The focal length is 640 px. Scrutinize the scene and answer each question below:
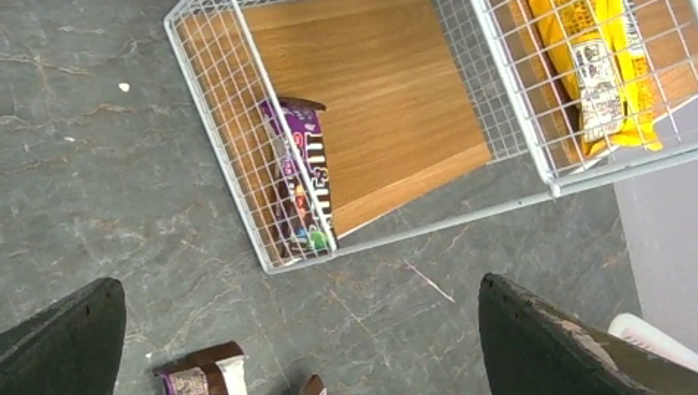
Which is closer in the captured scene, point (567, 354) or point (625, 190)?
point (567, 354)

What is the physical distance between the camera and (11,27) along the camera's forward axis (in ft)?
1.250

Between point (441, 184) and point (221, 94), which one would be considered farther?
point (441, 184)

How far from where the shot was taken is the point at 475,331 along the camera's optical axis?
23.61 inches

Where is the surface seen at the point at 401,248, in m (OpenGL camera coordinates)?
(0.045, -0.045, -0.560)

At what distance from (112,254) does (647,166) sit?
11.90 inches

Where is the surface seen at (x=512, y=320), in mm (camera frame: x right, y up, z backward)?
(32, -24, -125)

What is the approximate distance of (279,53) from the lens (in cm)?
50.2

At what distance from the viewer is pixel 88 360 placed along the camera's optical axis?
0.119 meters

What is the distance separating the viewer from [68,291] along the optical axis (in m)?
0.370

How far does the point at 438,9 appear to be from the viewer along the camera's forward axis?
0.650m

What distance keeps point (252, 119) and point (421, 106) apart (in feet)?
0.644

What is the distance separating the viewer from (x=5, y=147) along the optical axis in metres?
0.364

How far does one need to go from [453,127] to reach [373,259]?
0.552ft

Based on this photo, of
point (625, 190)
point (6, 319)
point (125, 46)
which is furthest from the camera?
point (625, 190)

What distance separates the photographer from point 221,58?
1.527 feet

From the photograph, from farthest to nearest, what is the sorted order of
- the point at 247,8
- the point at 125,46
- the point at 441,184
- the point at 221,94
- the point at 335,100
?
the point at 441,184
the point at 335,100
the point at 247,8
the point at 221,94
the point at 125,46

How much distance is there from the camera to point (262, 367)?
1.456 ft

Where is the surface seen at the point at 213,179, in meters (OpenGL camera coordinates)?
(-0.098, 0.013, -0.452)

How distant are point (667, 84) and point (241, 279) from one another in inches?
11.54

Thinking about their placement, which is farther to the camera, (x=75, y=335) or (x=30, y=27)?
(x=30, y=27)

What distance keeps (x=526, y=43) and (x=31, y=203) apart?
0.288 metres

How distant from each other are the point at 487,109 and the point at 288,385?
36.0 cm
